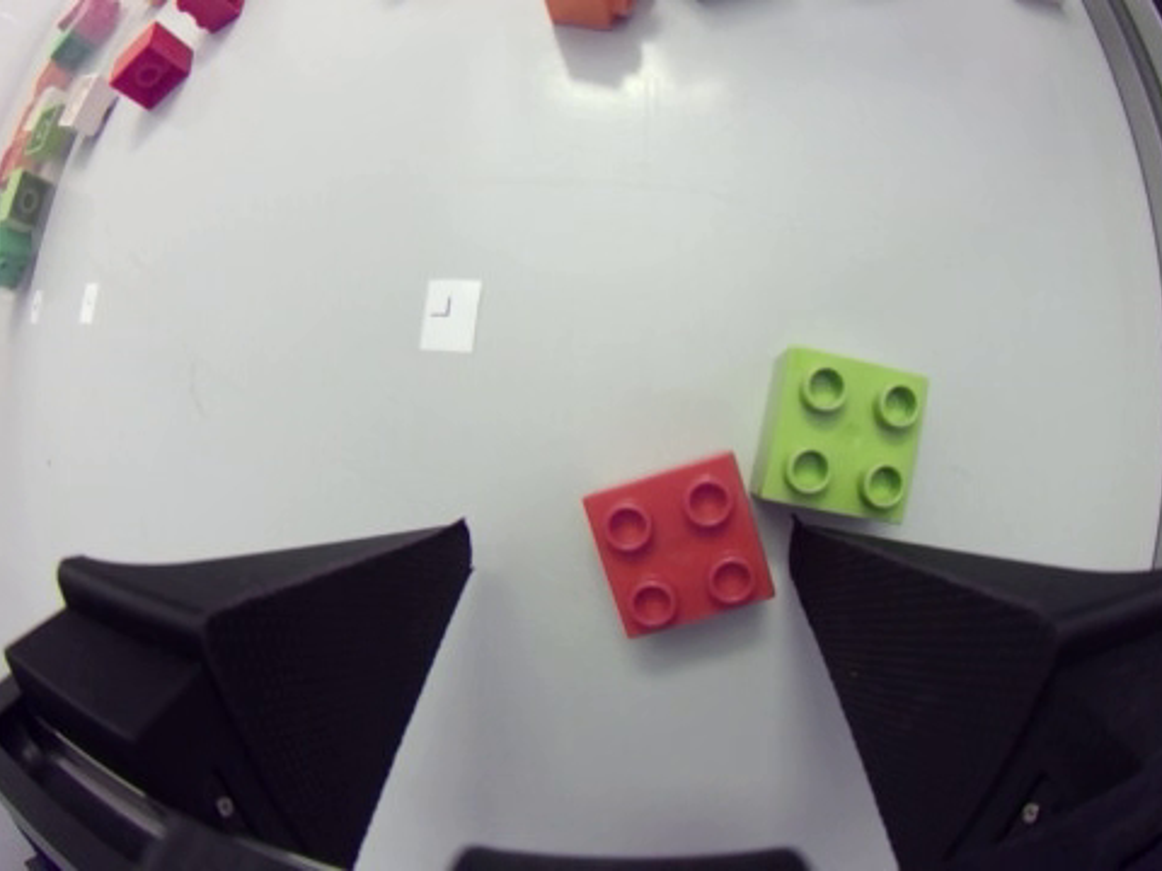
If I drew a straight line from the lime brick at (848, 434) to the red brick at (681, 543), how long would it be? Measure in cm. Around 3.9 cm.
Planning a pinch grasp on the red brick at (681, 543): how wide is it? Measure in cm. Around 3.1 cm.
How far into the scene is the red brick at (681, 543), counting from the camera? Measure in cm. Around 10.4 cm.
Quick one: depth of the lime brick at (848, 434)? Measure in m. Around 0.102 m.
